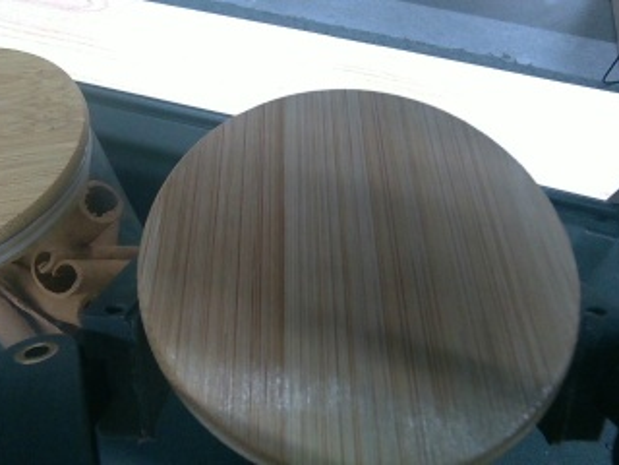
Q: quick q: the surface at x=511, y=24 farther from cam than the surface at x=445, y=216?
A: yes
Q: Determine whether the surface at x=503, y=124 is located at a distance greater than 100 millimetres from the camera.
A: yes
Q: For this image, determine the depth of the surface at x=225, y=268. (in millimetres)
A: 59
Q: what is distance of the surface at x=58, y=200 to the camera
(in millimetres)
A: 92
